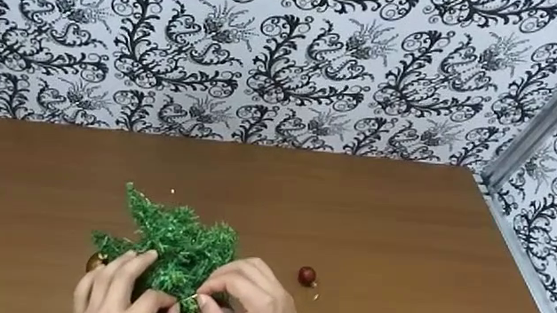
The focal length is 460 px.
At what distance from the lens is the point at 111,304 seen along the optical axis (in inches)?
16.10

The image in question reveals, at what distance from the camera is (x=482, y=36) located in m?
0.845

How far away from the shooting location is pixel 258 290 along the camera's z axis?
46.0 cm

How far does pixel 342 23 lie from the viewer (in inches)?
30.67

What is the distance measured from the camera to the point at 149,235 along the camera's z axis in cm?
47.0

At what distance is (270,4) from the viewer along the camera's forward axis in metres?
0.735

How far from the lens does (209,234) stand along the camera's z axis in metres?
0.541

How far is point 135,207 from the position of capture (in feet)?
1.521

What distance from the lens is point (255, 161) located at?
959mm
